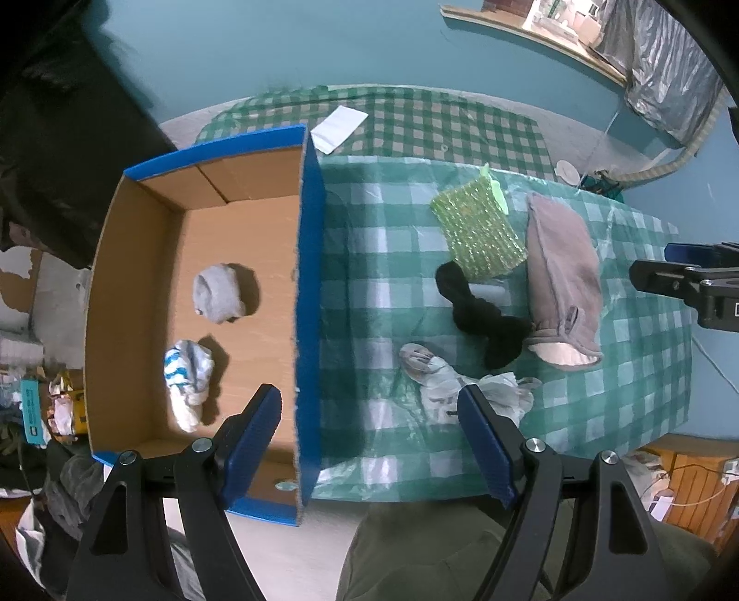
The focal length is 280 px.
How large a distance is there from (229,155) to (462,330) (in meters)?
0.278

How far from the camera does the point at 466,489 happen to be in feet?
0.806

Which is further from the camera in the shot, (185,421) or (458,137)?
(458,137)

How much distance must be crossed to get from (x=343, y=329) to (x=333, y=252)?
0.267 ft

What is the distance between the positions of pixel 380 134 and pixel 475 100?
0.376 metres

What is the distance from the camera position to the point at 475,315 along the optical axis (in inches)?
9.60

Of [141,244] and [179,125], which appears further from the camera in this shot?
[179,125]

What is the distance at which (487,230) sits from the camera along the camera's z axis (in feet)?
0.876

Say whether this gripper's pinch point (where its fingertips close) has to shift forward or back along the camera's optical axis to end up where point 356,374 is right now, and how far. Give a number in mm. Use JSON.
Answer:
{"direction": "forward", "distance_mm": 139}

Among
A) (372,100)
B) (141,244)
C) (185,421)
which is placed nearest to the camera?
(185,421)

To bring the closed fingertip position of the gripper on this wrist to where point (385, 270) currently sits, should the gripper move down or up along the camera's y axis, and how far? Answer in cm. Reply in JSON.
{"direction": "up", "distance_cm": 7.6}

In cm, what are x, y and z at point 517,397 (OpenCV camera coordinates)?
(13.2, 7.5, 21.6)

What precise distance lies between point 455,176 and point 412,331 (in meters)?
0.195

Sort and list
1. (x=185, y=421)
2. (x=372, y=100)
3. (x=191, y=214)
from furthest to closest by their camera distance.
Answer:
1. (x=372, y=100)
2. (x=191, y=214)
3. (x=185, y=421)

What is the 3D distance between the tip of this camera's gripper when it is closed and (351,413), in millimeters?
147

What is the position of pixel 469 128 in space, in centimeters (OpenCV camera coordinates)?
(31.5, -56.7, 70.4)

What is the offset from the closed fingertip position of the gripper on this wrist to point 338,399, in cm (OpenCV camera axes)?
(-2.8, 5.0, 13.5)

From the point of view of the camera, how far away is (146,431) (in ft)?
0.783

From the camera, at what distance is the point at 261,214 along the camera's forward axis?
0.299 meters

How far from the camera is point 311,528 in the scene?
47.7cm

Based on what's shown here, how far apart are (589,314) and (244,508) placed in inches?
13.60

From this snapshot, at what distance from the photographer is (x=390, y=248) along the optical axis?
29.1cm

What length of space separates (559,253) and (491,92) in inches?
30.60

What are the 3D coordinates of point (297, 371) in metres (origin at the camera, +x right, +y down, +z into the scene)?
(-0.043, 0.037, 0.167)

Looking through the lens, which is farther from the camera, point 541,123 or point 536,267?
point 541,123

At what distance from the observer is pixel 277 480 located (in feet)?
0.695

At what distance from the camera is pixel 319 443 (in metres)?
0.253
